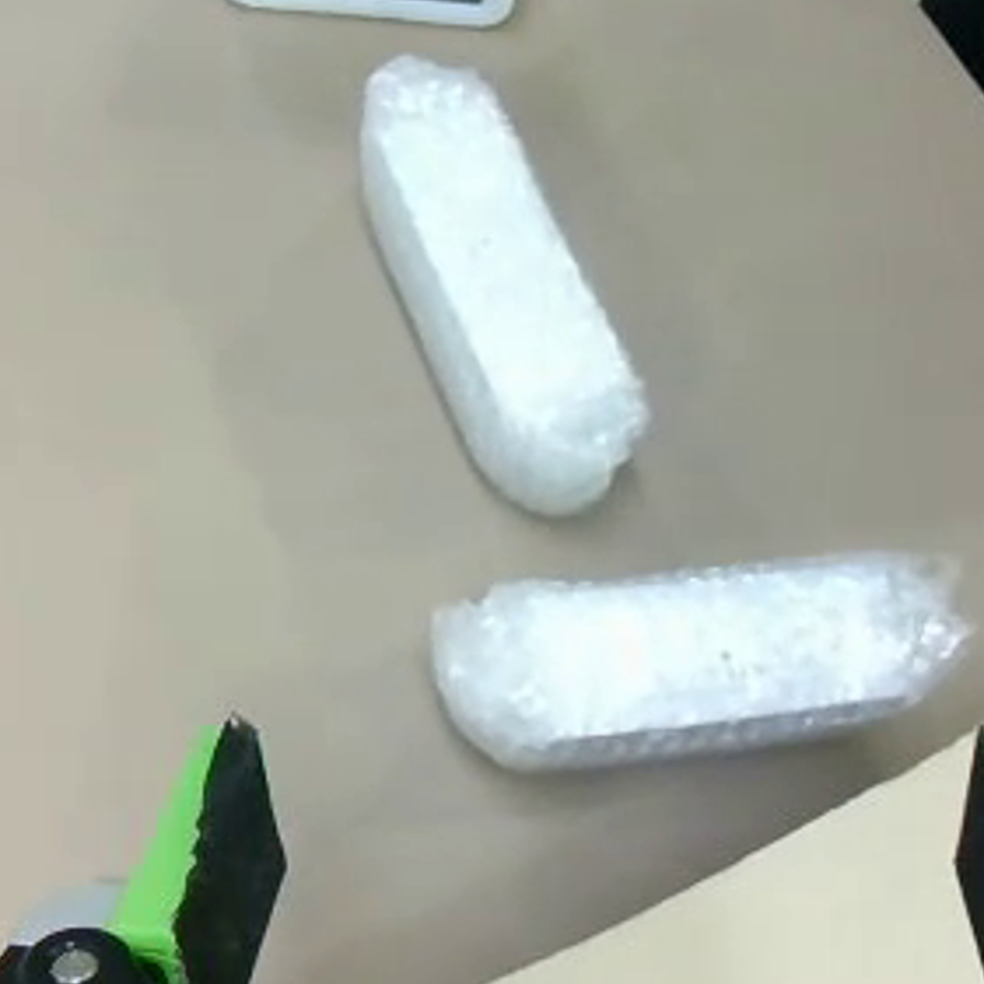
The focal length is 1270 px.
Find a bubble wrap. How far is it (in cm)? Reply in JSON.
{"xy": [516, 334], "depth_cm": 43.3}
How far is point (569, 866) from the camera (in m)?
0.437
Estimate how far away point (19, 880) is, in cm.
41.0
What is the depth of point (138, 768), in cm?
43.2
